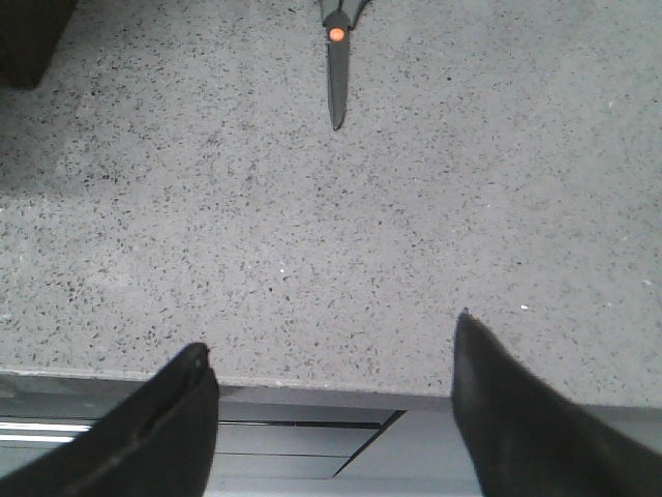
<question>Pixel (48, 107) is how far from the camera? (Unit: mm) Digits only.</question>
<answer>309</answer>
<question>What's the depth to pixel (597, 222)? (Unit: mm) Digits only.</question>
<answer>302</answer>
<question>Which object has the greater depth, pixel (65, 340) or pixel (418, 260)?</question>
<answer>pixel (418, 260)</answer>
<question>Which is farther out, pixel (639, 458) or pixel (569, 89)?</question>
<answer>pixel (569, 89)</answer>
